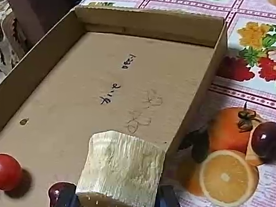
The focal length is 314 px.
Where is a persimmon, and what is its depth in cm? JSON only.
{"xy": [234, 122], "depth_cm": 24.9}
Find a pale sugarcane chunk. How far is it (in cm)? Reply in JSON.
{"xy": [120, 171], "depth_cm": 11.4}
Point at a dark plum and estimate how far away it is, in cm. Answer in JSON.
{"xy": [270, 140], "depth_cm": 20.5}
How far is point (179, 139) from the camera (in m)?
0.231
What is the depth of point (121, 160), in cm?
11.6
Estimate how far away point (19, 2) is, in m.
1.366
